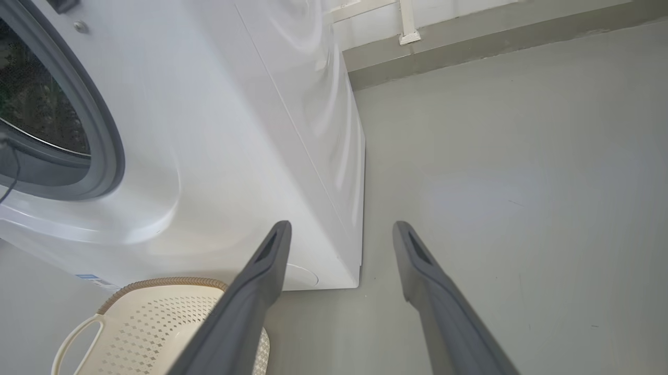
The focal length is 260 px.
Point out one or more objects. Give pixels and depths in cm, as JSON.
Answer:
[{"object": "basket", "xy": [156, 323], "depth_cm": 45.7}, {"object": "machine", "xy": [209, 129], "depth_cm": 19.5}]

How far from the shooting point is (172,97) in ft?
0.580

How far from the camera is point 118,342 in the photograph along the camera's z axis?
41.1 cm

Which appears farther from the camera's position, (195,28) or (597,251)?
(597,251)

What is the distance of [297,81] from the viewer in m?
0.271

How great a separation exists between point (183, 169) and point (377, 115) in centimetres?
64.9

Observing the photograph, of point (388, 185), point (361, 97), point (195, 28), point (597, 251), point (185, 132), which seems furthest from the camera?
point (361, 97)

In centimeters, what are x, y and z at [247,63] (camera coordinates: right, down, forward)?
(-6.1, -9.1, 18.4)

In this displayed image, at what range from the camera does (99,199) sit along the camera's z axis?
316 millimetres

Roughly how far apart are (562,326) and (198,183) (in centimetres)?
45.4

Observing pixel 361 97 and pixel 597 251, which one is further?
pixel 361 97

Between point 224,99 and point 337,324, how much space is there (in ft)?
1.191

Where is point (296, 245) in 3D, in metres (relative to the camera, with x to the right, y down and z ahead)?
(-0.043, 0.069, 0.312)

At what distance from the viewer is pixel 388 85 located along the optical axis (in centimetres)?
89.5

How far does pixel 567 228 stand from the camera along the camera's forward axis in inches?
15.04

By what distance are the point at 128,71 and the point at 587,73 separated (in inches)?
36.50

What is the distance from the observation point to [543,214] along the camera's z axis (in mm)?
409

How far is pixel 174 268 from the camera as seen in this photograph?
40.8 centimetres
